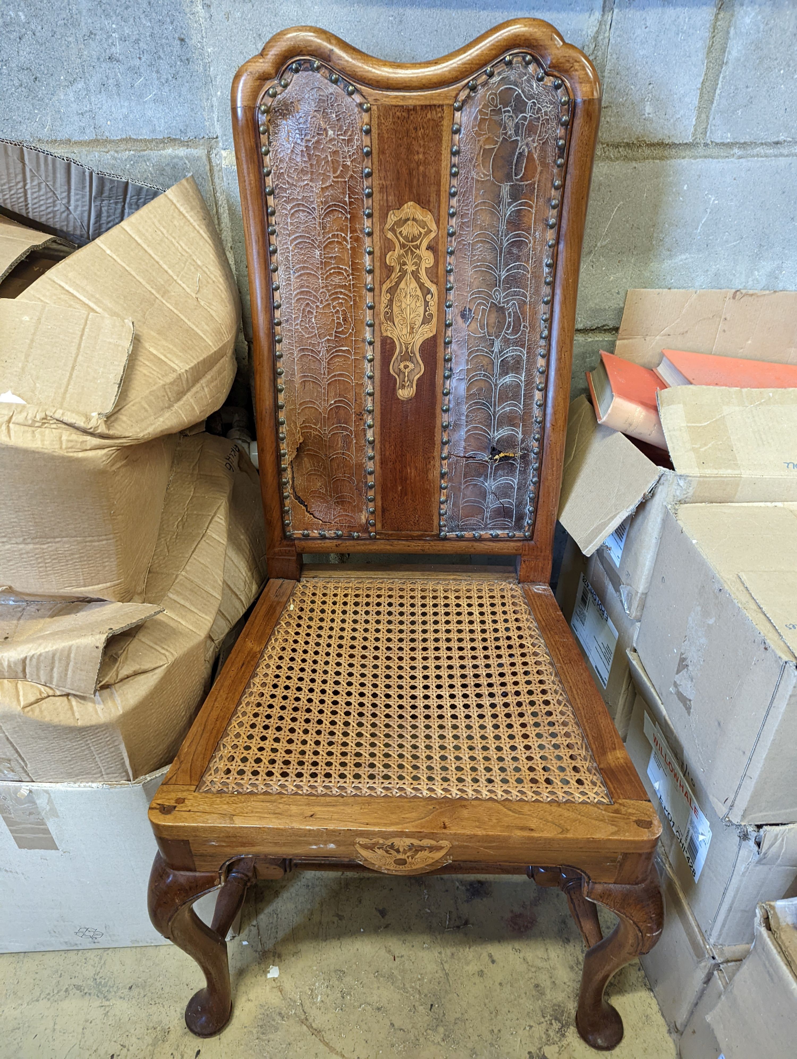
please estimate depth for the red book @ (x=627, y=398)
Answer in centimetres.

It's roughly 90.8 centimetres from the lens.

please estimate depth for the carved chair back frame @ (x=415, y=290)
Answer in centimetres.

It's roughly 85.9 centimetres from the lens.

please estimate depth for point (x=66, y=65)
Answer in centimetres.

It's roughly 92.4 centimetres from the lens.

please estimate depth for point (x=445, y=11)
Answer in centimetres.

It's roughly 89.4 centimetres from the lens.

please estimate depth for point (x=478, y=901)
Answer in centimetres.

It's roughly 108.3 centimetres from the lens.

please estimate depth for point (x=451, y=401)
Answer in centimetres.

It's roughly 90.5 centimetres from the lens.

